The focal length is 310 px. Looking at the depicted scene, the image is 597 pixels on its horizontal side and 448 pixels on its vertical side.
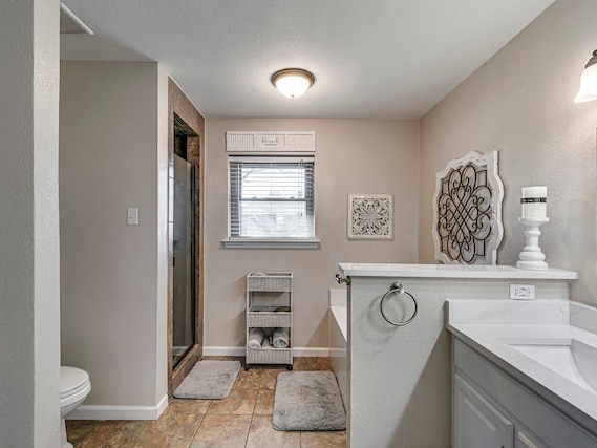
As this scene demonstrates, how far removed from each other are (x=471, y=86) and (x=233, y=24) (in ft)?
5.43

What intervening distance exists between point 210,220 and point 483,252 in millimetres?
2324

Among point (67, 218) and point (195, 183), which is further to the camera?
point (195, 183)

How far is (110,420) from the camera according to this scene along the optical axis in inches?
78.7

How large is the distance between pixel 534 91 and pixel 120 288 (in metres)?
2.67

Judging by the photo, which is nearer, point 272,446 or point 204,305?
point 272,446

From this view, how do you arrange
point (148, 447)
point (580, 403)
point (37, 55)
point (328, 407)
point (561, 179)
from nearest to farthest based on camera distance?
point (580, 403) → point (37, 55) → point (561, 179) → point (148, 447) → point (328, 407)

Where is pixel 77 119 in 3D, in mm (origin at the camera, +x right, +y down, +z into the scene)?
(-1463, -692, 2011)

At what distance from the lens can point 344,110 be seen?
9.37 feet

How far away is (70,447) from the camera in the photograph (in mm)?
1708

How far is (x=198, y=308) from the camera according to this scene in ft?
9.70

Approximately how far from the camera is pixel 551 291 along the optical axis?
143 cm

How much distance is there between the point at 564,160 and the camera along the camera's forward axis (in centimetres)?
145

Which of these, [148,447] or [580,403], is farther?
[148,447]

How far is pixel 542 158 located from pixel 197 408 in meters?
2.58

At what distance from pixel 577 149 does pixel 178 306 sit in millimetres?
2761

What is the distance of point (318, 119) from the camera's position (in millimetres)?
3060

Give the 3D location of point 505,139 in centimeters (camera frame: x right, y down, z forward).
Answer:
(122, -50, 185)

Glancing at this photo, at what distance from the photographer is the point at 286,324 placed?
2788 millimetres

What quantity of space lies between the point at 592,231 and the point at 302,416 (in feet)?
6.15

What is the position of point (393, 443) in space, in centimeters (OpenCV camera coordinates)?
(45, 104, 146)

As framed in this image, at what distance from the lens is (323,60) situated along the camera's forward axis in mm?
1994

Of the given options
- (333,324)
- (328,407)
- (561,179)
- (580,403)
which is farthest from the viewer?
(333,324)
